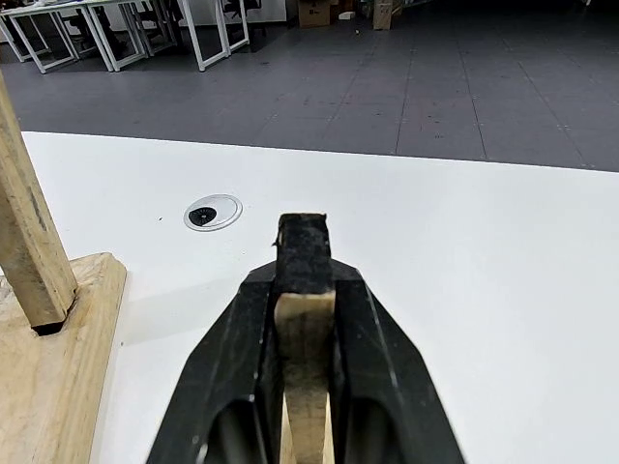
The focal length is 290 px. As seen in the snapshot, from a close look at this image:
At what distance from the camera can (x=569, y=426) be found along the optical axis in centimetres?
14.9

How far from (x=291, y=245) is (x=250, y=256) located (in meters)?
0.170

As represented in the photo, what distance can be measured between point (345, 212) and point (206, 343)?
21.9 cm

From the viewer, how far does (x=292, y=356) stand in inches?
2.70

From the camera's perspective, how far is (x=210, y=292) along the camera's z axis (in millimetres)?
217

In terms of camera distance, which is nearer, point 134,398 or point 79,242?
point 134,398

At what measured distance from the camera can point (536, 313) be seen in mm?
191

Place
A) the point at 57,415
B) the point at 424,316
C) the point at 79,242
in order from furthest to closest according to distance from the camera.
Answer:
the point at 79,242, the point at 424,316, the point at 57,415

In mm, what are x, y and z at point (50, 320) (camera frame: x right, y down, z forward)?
(-150, 41, 171)

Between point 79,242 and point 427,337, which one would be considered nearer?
point 427,337

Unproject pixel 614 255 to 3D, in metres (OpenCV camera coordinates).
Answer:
(0.229, 0.004, 0.216)

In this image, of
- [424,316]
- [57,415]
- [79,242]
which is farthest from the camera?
[79,242]

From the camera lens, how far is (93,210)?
29.5cm

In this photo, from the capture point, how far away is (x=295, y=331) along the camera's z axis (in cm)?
6.5

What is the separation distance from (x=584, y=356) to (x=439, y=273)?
0.092 m

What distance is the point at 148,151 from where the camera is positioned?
36.6cm

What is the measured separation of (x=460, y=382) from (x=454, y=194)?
0.173 m

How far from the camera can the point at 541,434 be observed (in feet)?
0.484

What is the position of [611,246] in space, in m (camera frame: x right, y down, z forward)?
(0.233, -0.002, 0.222)

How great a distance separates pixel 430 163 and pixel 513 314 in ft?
0.578

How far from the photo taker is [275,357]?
65 millimetres

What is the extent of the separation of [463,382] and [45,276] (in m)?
0.241
